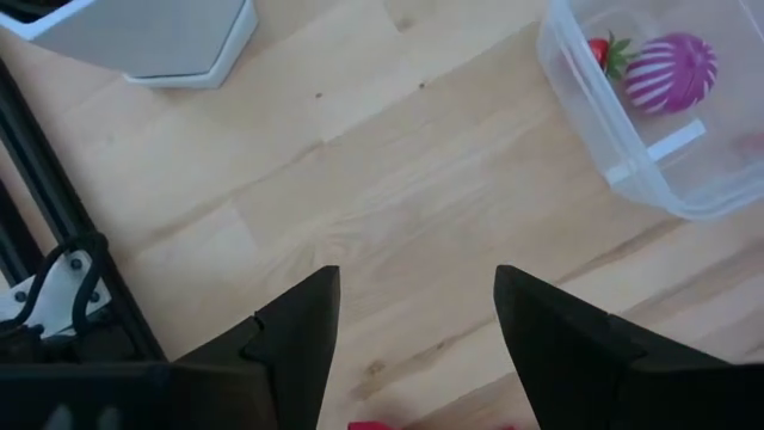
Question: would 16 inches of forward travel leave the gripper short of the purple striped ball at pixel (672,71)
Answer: no

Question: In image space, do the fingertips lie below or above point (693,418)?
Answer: above

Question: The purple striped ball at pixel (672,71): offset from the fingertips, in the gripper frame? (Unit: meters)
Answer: 0.183 meters to the right, 0.061 meters up, 0.180 meters forward

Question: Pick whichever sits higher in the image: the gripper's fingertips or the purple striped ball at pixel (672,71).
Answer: the purple striped ball at pixel (672,71)

